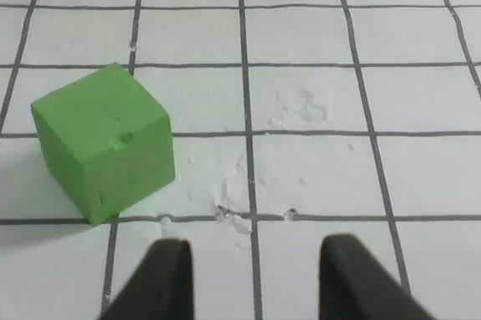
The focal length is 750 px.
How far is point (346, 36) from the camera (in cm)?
33.5
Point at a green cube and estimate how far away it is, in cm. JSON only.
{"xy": [105, 142], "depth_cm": 24.0}
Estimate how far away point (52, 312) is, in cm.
23.7
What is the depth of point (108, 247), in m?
0.25
